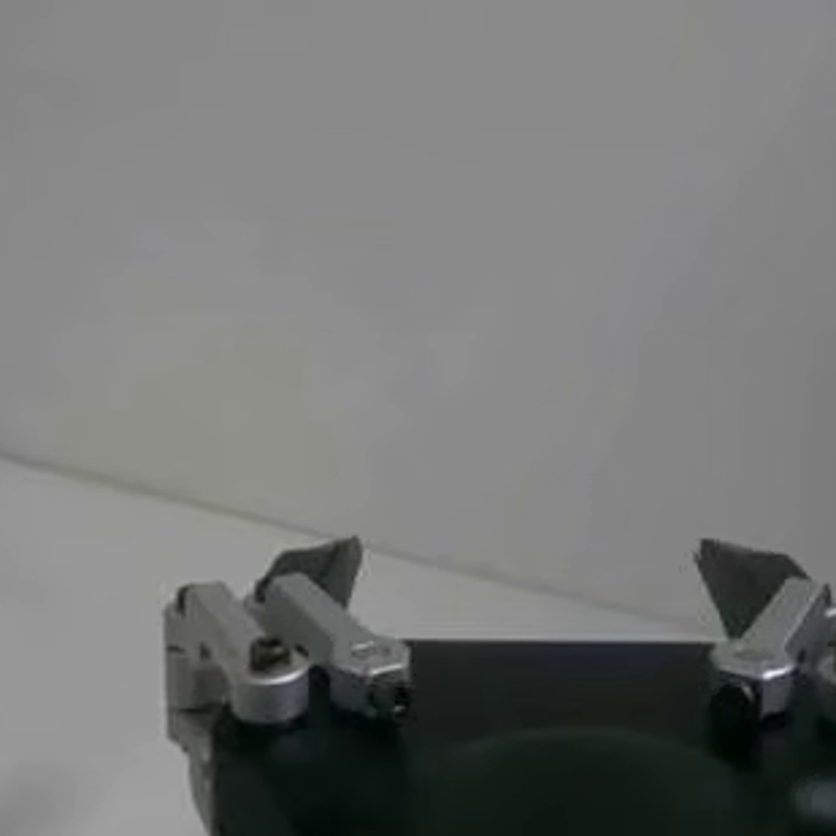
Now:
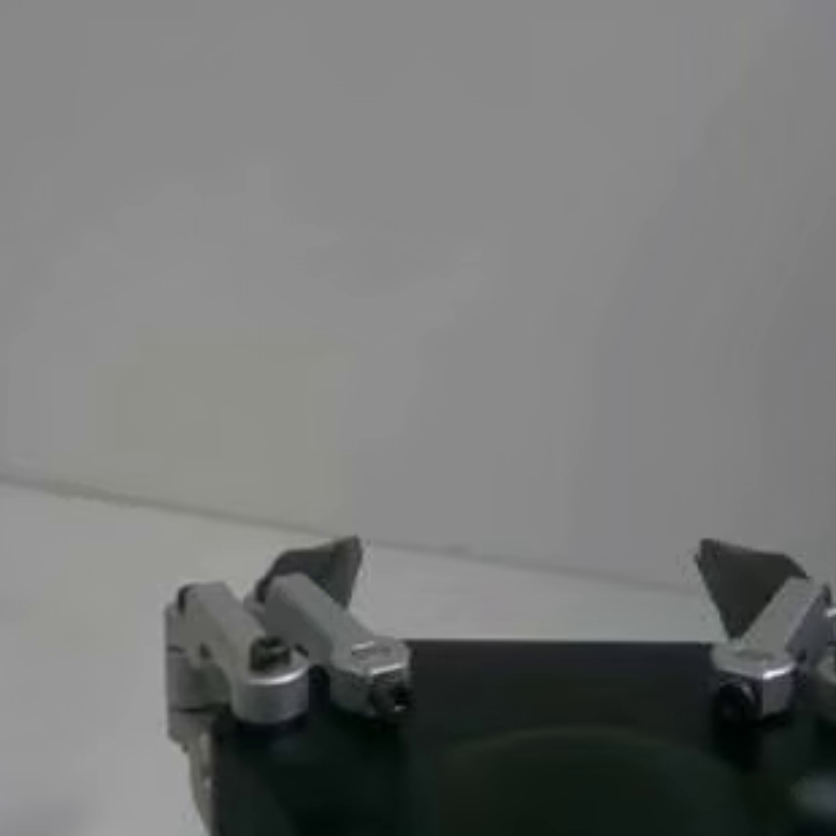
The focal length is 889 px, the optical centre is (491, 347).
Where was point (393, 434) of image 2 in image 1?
[424, 443]
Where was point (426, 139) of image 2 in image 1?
[480, 143]
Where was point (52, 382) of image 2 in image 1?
[84, 365]
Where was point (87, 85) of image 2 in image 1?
[144, 67]
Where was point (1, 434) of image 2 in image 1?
[28, 413]
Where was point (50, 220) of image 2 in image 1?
[95, 201]
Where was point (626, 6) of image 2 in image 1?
[696, 21]
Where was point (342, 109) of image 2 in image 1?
[397, 108]
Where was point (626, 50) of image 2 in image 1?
[693, 65]
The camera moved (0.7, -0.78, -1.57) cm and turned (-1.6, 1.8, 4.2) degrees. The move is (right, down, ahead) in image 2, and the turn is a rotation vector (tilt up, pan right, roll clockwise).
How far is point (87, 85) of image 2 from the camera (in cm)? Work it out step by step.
In image 1: (144, 67)
Lens distortion: small
Corrected for the turn = (144, 67) rotated by (1.6, -1.8, -4.2) degrees = (87, 63)
Parallax in y = 63 − 85 = -22 px
Pixels from centre = 63 − 347 = -284 px
Depth = (focal length × move down − pixels from centre × move ahead) / parallax = (889 × (-0.78) − (-284) × (-1.57)) / (-22) = (-693.42 − 445.88) / (-22) = -1139.3 / (-22) = 51.8 cm
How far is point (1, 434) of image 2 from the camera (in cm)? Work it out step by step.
In image 1: (28, 413)
Lens distortion: small
Corrected for the turn = (28, 413) rotated by (1.6, -1.8, -4.2) degrees = (-2, 424)
Parallax in y = 424 − 434 = -10 px
Pixels from centre = 424 − 347 = 77 px
Depth = (focal length × move down − pixels from centre × move ahead) / parallax = (889 × (-0.78) − 77 × (-1.57)) / (-10) = (-693.42 − (-120.89)) / (-10) = -572.53 / (-10) = 57.3 cm
